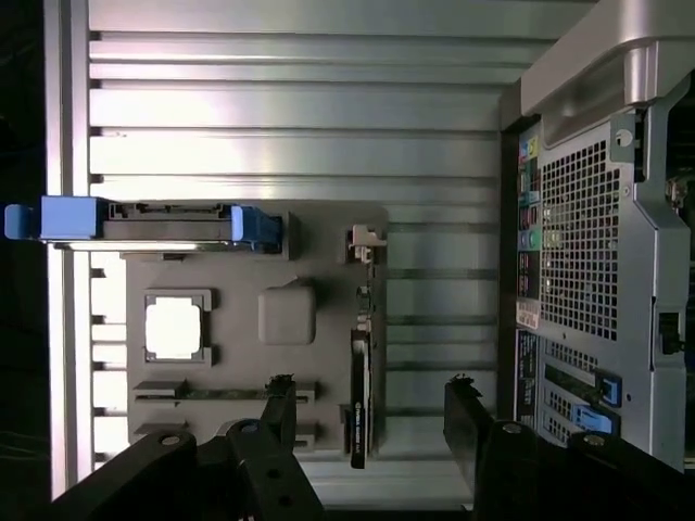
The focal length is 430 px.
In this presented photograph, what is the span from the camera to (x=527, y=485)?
8.1 centimetres

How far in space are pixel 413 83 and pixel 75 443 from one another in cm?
42.6

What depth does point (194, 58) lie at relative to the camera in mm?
361

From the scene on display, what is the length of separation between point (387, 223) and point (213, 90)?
186 millimetres

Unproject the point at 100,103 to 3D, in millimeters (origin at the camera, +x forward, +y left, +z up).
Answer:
(361, 210, 139)

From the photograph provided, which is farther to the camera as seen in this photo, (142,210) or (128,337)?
(128,337)

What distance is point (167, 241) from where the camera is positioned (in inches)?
8.23

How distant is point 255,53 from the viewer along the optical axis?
36.0 centimetres

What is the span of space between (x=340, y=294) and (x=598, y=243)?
0.20m

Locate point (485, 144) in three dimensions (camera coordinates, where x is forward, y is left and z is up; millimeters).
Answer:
(364, -119, 103)

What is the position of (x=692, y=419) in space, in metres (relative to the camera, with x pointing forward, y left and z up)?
(0.334, -0.273, -0.121)

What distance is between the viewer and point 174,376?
0.36 m

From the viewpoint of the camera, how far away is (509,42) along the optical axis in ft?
1.19

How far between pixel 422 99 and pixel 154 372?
32.3 cm

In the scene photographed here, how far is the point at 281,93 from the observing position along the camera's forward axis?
36.1 centimetres

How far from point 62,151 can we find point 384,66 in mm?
283

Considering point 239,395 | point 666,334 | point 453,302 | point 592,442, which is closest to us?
point 592,442

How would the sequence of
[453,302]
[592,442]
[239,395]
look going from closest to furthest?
[592,442] → [239,395] → [453,302]

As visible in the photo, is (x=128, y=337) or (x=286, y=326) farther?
(x=128, y=337)

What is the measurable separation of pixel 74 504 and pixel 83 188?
352 mm

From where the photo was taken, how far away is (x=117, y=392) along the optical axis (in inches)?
14.46

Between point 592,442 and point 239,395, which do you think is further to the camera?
point 239,395

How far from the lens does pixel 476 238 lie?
0.37 m
